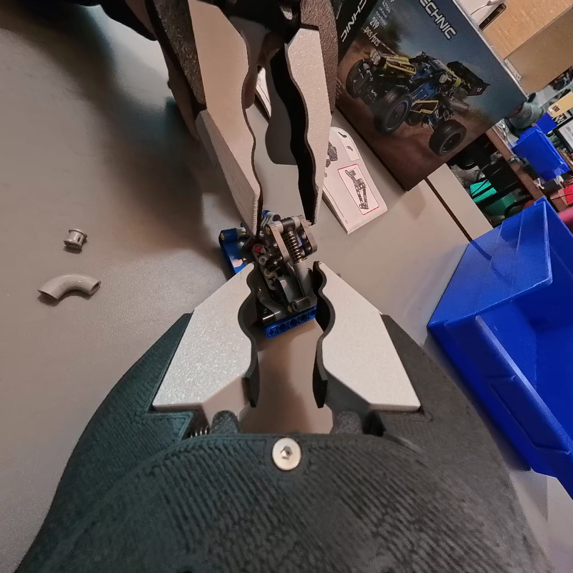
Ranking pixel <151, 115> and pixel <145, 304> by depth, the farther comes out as pixel <151, 115>.
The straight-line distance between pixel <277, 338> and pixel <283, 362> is 1.6 centimeters.
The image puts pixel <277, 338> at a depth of 16.1 centimeters.
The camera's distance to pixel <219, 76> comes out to 11.2 centimeters.
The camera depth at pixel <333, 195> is 25.1 centimeters.
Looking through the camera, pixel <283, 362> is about 15.6 centimeters away.
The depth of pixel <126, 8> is 15.5 centimeters.
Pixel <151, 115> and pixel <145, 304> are 14.7 centimeters apart.
